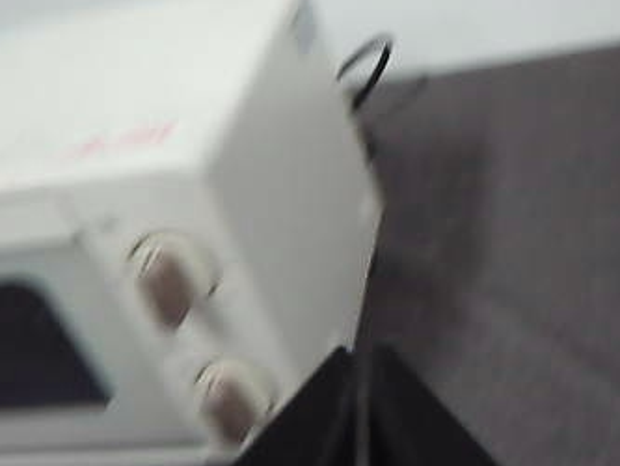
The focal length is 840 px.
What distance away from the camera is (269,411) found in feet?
1.280

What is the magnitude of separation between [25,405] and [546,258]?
1.005ft

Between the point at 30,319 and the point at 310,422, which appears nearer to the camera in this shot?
the point at 310,422

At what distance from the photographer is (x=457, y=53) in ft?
2.455

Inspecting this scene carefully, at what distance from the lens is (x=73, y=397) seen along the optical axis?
426 mm

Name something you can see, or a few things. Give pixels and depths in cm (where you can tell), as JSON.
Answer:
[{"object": "oven", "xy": [66, 232], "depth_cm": 34.4}, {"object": "thin black cord", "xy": [375, 77]}]

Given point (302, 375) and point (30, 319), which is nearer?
point (302, 375)

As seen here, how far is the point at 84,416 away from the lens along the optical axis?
42.7 cm

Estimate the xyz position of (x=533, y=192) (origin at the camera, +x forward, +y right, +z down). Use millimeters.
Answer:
(569, 154, -27)

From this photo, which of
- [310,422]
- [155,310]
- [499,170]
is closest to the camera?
[310,422]

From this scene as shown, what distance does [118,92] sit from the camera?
0.388m

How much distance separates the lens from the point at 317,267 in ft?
1.368

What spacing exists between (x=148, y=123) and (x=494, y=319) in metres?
0.241

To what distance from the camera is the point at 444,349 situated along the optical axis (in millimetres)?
479

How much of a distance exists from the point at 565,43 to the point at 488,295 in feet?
1.054

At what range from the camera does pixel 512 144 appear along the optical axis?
2.056 feet

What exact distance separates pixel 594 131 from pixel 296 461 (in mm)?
569

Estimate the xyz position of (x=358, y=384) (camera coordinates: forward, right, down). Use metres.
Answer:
(0.477, 0.027, 0.085)
